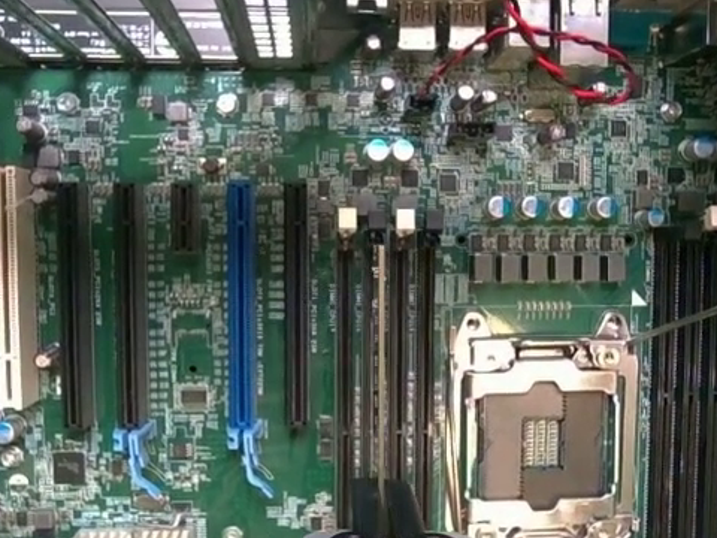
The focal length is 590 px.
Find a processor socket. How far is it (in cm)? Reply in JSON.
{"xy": [545, 410], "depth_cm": 22.8}
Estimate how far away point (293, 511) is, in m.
0.23
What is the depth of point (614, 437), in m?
0.23
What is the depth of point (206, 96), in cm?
22.0
